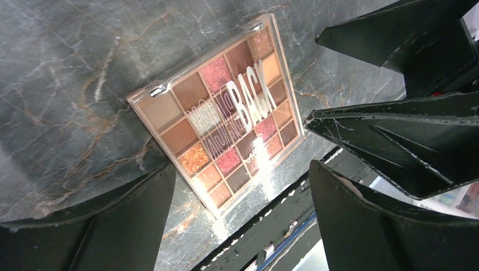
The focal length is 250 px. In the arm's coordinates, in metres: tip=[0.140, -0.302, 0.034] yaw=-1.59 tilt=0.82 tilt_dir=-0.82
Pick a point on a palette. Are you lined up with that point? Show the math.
Palette: pixel (218, 113)
Where the gripper would land, going straight down: (216, 152)
Gap right in the picture ≈ 0.002 m
Gap up in the picture ≈ 0.028 m
Picture right, in the arm's axes = (cos(yaw), sin(yaw)) = (cos(-1.59), sin(-1.59)) = (-0.019, -1.000)
Picture up, in the arm's axes = (-sin(yaw), cos(yaw)) = (1.000, -0.019)
Move = gap right · picture right + gap up · picture up = 0.002 · (-0.019, -1.000) + 0.028 · (1.000, -0.019) = (0.028, -0.003) m
New position = tip + move = (0.140, -0.302) + (0.028, -0.003) = (0.168, -0.305) m
Distance to move = √(0.028² + (-0.003)²) = 0.028 m
Lined up (within 0.02 m)? 0.028 ≥ 0.02, so no
